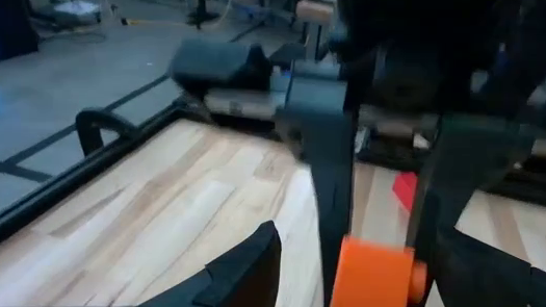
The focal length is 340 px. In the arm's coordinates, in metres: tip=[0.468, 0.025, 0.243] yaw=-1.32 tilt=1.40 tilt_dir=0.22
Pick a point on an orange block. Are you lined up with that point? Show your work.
Orange block: pixel (369, 296)
Going straight down, the gripper lands at: (343, 284)
Error right in the image: about 0.002 m
Error up in the image: about -0.024 m
Image right, in the arm's axes = (cos(yaw), sin(yaw)) = (cos(-1.32), sin(-1.32)) = (0.248, -0.969)
Image up, in the arm's axes = (-sin(yaw), cos(yaw)) = (0.969, 0.248)
Move = error right * image right + error up * image up = 0.002 * (0.248, -0.969) + (-0.024) * (0.969, 0.248) = (-0.023, -0.008) m
Target = tip + move = (0.468, 0.025) + (-0.023, -0.008) = (0.445, 0.017) m
Length of the move = sqrt((-0.023)^2 + (-0.008)^2) = 0.024 m
Lined up (within 0.02 m)? 0.024 >= 0.02, so no
